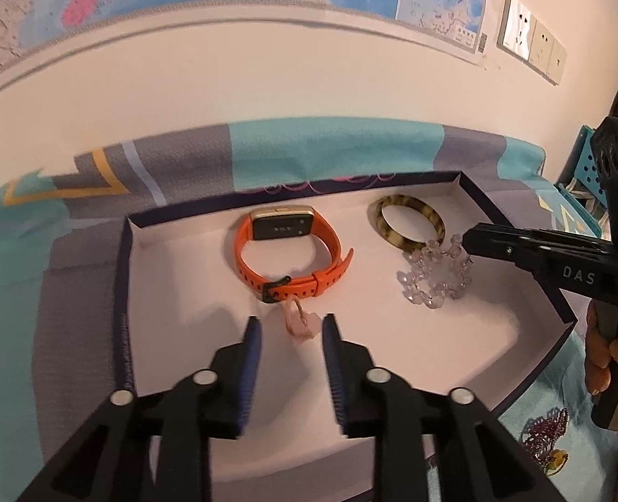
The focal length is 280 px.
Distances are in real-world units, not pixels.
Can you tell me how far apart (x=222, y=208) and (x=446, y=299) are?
0.17 meters

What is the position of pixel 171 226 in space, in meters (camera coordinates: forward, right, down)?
(0.171, -0.091, -0.017)

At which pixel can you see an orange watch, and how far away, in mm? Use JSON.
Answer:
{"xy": [287, 250], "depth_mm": 188}

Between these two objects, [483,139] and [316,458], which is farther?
[483,139]

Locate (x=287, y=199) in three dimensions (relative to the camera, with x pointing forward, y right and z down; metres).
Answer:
(0.196, -0.015, -0.037)

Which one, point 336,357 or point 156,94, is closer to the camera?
point 336,357

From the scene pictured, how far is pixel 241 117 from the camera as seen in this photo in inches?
8.90

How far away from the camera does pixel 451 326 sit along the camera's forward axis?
0.17 metres

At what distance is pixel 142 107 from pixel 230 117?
0.08m

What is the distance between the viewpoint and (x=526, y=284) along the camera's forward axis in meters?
0.19

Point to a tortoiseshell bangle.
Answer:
(406,227)

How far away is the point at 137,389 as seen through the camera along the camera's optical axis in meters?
0.11

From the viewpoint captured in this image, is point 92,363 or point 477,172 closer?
point 92,363

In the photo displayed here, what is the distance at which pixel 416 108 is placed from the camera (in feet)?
0.92

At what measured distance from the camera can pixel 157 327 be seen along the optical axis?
13.8cm

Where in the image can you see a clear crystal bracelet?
(433, 278)

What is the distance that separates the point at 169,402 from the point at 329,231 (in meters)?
0.14

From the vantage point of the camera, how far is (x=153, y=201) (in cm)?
22.8

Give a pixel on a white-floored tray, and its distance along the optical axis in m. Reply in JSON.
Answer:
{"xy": [137, 278], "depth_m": 0.150}

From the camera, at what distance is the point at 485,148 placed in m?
0.34

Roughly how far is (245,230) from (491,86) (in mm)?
391
